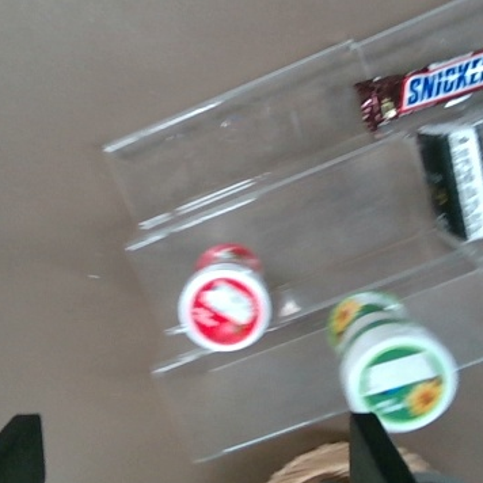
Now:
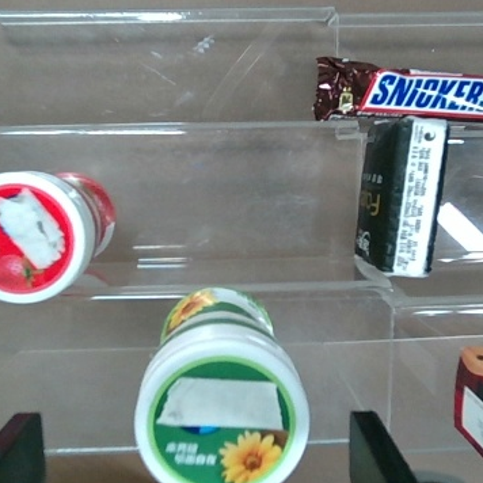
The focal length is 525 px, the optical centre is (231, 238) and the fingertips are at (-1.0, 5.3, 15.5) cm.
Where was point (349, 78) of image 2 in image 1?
[384, 91]
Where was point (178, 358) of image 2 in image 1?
[362, 360]
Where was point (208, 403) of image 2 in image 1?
[388, 376]
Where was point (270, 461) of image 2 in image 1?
[437, 395]
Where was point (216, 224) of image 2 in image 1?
[329, 242]
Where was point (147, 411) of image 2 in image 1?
[356, 392]
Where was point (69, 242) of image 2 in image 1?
[256, 302]
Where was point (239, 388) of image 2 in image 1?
[403, 362]
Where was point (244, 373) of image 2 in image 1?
[403, 353]
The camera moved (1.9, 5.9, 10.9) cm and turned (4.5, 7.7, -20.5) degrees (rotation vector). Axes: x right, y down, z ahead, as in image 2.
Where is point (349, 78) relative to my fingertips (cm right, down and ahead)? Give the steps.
In image 1: (384, 91)
Lens distortion: small
With the camera's turn undone = (384, 91) rotated by (-4.5, -7.7, 20.5) degrees = (342, 185)
Shift in y = 185 − 78 = 107 px
Pixels from centre = 185 − 238 = -53 px
Depth = (focal length × move down − pixels from centre × move ahead) / shift = (525 × 5.9 − (-53) × 10.9) / 107 = (3097.5 − (-577.7)) / 107 = 3675.2 / 107 = 34.3 cm
Right of the camera = (x − centre x) × depth / focal length = (349 − 231) × 34.3 / 525 = 7.7 cm
Down from the camera = (y − centre y) × depth / focal length = (78 − 238) × 34.3 / 525 = -10.5 cm
Offset = (right, down, depth) − fingertips = (7.7, -10.5, 34.3) − (-1.0, 5.3, 15.5) = (8.7, -15.8, 18.8) cm
If I closed now, would that point be between the fingertips? no
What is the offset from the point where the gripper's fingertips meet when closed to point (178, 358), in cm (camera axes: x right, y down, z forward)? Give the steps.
In image 1: (362, 360)
Lens distortion: small
With the camera's turn undone = (362, 360) rotated by (-4.5, -7.7, 20.5) degrees = (235, 427)
Shift in y = 427 − 358 = 69 px
Pixels from centre = 427 − 238 = 189 px
Depth = (focal length × move down − pixels from centre × move ahead) / shift = (525 × 5.9 − 189 × 10.9) / 69 = (3097.5 − 2060.1) / 69 = 1037.4 / 69 = 15.0 cm
Right of the camera = (x − centre x) × depth / focal length = (178 − 231) × 15.0 / 525 = -1.5 cm
Down from the camera = (y − centre y) × depth / focal length = (358 − 238) × 15.0 / 525 = 3.4 cm
Offset = (right, down, depth) − fingertips = (-1.5, 3.4, 15.0) − (-1.0, 5.3, 15.5) = (-0.5, -1.9, -0.5) cm
If I closed now, would that point be between the fingertips? no
